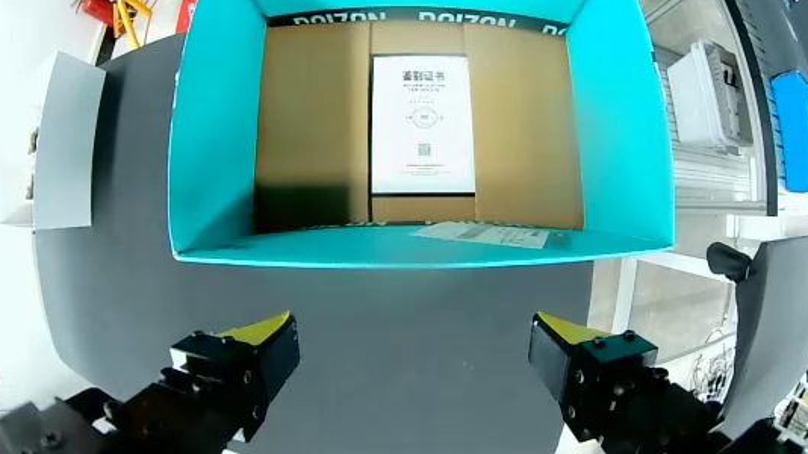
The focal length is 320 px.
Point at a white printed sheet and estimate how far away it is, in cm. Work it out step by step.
Position in the image: (424, 121)
Edges: (371, 125), (471, 125)
Size in the image = 471 − 371 = 100 px
Real size ≈ 11.2 cm
Distance = focal length × real size ÷ size in the image = 320 × 11.2 ÷ 100 = 35.8 cm
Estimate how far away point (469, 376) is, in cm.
35.3
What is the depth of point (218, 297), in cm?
34.6
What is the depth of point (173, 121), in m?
0.187
